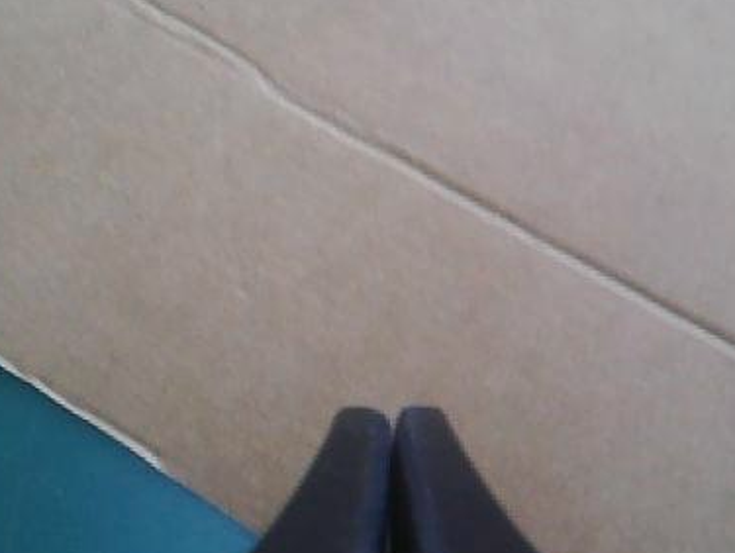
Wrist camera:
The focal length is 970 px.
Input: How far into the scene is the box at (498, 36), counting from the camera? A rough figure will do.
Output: Somewhere near 0.25 m.
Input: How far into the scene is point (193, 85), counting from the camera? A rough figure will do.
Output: Somewhere near 0.25 m.
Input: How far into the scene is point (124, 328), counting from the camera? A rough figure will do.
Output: Somewhere near 0.24 m.
